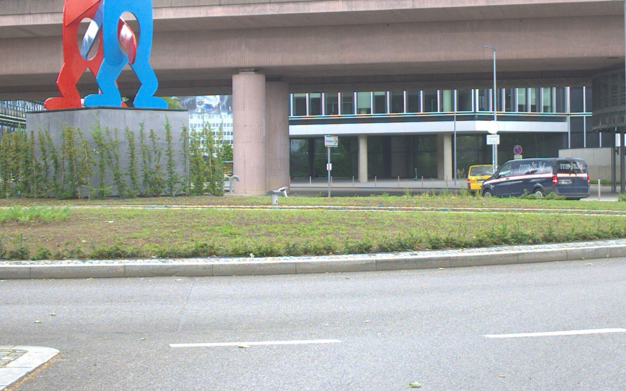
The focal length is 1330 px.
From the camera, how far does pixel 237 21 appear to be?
77689 mm

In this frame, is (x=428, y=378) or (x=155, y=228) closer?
(x=428, y=378)

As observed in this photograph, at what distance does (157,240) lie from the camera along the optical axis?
2177cm

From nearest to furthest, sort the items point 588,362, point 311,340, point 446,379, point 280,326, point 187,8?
point 446,379 → point 588,362 → point 311,340 → point 280,326 → point 187,8

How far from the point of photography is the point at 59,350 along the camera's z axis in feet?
37.3

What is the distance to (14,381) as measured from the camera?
31.6 feet

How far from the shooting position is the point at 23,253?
65.1 ft

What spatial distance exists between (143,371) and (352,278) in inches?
328

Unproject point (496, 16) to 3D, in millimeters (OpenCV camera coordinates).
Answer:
(10361, -10001, 74677)

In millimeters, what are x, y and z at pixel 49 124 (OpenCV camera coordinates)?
(-7192, -1924, 36238)

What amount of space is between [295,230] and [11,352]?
12.4 metres

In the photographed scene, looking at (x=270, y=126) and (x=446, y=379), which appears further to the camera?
(x=270, y=126)

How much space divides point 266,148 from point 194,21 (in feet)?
28.5

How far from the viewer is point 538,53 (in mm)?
75097

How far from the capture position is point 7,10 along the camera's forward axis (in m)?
80.0

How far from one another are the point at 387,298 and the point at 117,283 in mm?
3823

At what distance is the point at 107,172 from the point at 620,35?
4617 cm

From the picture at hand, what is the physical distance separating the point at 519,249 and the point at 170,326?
9.50 m

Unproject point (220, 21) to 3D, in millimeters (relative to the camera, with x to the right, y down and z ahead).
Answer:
(-5442, -10131, 77807)

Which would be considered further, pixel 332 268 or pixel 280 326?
pixel 332 268

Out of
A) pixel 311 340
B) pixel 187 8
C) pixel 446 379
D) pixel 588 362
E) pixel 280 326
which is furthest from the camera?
pixel 187 8

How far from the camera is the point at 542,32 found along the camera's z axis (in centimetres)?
7502

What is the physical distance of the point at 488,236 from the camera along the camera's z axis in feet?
72.4
